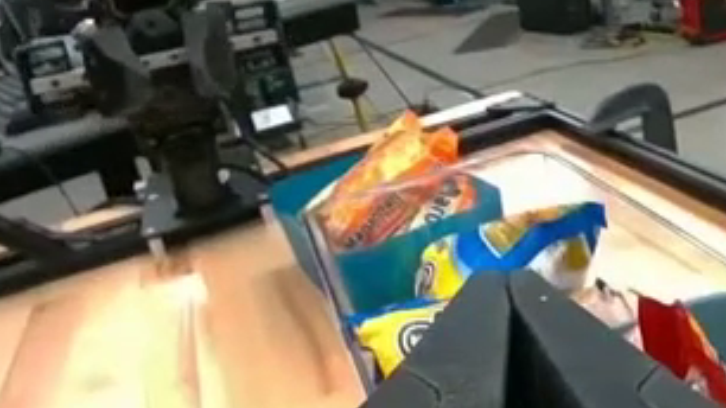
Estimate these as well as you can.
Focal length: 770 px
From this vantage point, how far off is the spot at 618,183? 631 millimetres
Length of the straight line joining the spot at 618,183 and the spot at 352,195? 272 millimetres
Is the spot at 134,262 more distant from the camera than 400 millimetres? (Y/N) Y
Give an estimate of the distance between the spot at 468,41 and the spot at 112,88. 4442 millimetres
